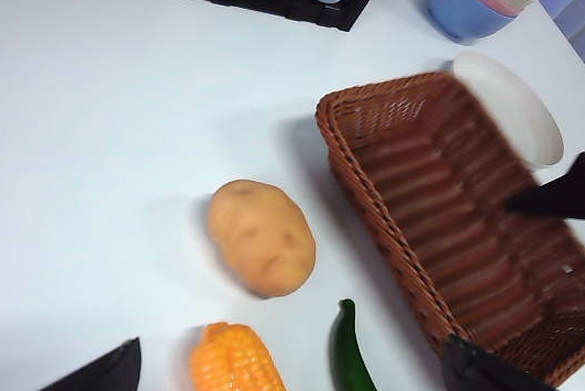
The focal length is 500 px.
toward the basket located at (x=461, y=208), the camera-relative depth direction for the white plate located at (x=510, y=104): closer
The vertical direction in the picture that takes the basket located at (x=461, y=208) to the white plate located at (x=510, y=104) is up.
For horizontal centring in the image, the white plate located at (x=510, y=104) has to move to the left.
